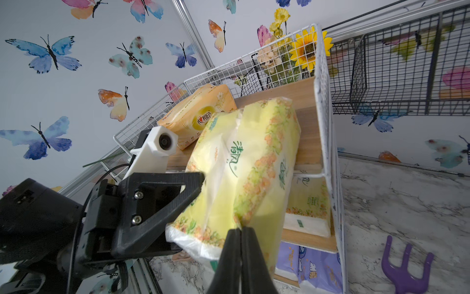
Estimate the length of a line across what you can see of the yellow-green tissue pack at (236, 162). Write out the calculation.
True span: about 12.1 cm
Endpoints: (218, 260), (247, 105)
Span in the image = sqrt((247 - 218)^2 + (260 - 105)^2) = 158 px
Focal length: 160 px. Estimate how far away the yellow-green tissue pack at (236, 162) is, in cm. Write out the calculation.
Distance from the camera = focal length * true span / span in the image = 160 * 12.1 / 158 = 12.3 cm
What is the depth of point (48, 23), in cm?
46.3
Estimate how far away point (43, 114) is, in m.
0.479
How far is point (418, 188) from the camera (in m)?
0.457
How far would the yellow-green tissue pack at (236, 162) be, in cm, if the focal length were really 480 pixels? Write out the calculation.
Distance from the camera = focal length * true span / span in the image = 480 * 12.1 / 158 = 36.8 cm
